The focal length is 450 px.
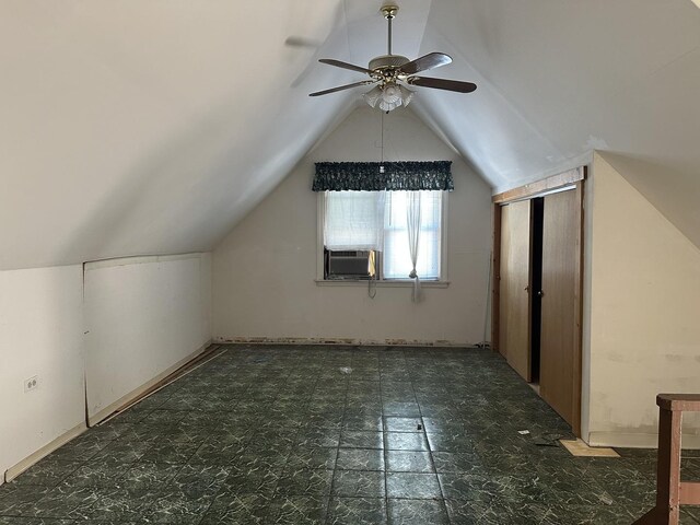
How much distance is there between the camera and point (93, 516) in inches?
88.4

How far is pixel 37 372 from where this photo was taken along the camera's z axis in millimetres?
2824

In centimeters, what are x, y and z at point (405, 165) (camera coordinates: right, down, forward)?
(68, -119, 554)

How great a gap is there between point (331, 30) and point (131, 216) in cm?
191

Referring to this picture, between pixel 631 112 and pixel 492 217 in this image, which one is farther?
pixel 492 217

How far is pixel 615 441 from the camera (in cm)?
301

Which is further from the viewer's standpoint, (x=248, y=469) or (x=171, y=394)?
(x=171, y=394)

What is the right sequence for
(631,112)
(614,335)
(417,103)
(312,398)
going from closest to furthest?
(631,112), (614,335), (312,398), (417,103)

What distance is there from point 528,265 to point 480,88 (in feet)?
5.82

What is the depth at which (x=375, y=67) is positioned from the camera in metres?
2.76

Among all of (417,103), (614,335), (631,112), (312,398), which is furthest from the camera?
(417,103)

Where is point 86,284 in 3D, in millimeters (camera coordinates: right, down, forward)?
(-1937, 165, 3314)

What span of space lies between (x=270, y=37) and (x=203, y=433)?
2.65m

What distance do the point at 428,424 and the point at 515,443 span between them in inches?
24.5

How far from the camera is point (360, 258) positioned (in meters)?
5.74

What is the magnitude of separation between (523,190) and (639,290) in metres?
1.61

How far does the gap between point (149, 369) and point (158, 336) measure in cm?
33

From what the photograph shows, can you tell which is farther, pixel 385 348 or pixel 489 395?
pixel 385 348

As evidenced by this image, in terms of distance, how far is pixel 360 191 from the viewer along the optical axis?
570 cm

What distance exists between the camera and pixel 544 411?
143 inches

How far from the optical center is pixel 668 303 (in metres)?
2.96

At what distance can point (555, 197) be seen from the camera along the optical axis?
3662 mm

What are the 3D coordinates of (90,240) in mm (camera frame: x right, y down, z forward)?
(-1743, -150, 3020)
